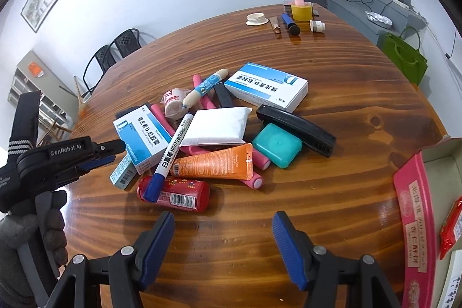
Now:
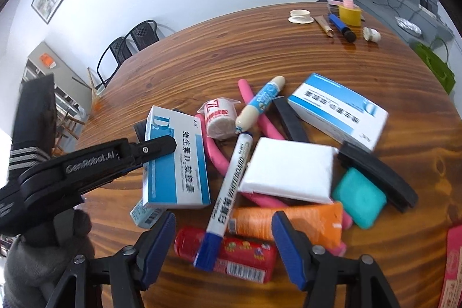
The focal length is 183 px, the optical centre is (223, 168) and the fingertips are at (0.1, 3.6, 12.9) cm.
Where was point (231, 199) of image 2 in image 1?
[172, 152]
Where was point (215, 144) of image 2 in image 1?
[170, 122]
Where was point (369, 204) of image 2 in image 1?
[282, 146]
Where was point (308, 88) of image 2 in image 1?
[240, 73]
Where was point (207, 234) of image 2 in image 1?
[154, 175]
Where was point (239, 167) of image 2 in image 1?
[181, 131]
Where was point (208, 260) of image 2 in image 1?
[155, 191]
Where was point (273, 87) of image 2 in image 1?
[215, 77]
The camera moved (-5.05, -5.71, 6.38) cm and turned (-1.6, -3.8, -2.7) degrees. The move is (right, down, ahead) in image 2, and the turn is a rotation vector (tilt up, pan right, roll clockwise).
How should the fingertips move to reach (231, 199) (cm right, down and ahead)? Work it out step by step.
Match in image 1: (172, 152)
Lens distortion: small
Corrected for the turn = (172, 152) rotated by (1.6, 3.8, 2.7) degrees = (186, 145)
Parallax in y = 145 − 199 = -54 px
Pixels from centre = 145 − 168 = -23 px
Depth = (focal length × move down − pixels from centre × move ahead) / parallax = (183 × (-5.71) − (-23) × 6.38) / (-54) = (-1044.93 − (-146.74)) / (-54) = -898.19 / (-54) = 16.6 cm
Right of the camera = (x − centre x) × depth / focal length = (231 − 223) × 16.6 / 183 = 0.7 cm
Down from the camera = (y − centre y) × depth / focal length = (199 − 168) × 16.6 / 183 = 2.8 cm
From the fingertips = (right, down, depth) − fingertips = (0.7, 2.8, 16.6) − (0.1, 3.6, 12.9) = (0.6, -0.8, 3.7) cm
Between the fingers? no
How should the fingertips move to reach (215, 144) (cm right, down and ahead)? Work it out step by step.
Match in image 1: (170, 122)
Lens distortion: too large to triangulate
Depth ≈ 21.2 cm
Right of the camera = (x − centre x) × depth / focal length = (215 − 223) × 21.2 / 183 = -0.9 cm
Down from the camera = (y − centre y) × depth / focal length = (144 − 168) × 21.2 / 183 = -2.8 cm
From the fingertips = (right, down, depth) − fingertips = (-0.9, -2.8, 21.2) − (0.1, 3.6, 12.9) = (-1.0, -6.4, 8.3) cm
Between the fingers? no
